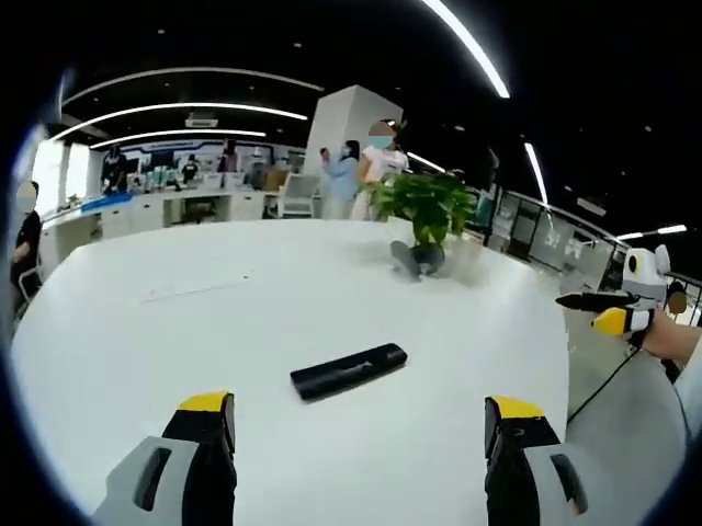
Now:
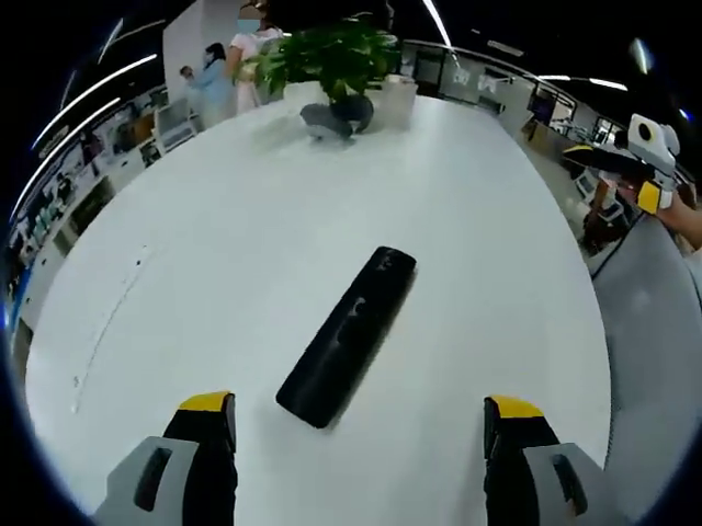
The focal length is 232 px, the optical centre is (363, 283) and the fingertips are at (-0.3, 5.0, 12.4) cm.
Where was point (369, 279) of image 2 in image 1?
[377, 356]
